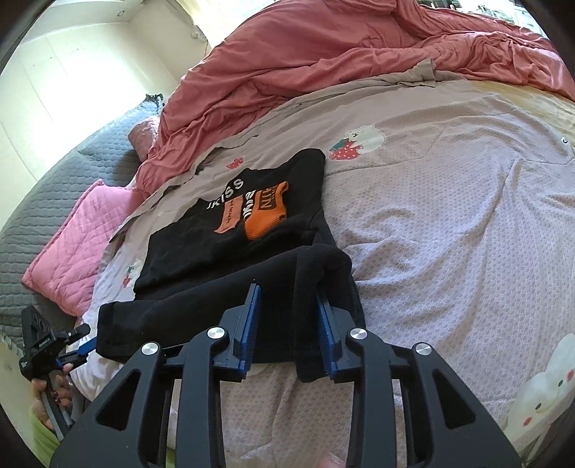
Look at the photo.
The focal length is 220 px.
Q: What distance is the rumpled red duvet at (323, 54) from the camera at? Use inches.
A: Maybe 19.0 in.
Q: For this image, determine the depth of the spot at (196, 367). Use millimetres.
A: Looks like 58 mm.
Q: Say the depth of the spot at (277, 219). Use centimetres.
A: Approximately 25.9 cm.
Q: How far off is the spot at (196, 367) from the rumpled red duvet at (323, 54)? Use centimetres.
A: It's about 73.7 cm.
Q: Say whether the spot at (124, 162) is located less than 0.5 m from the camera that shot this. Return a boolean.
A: False
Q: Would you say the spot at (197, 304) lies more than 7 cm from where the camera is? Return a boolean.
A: True
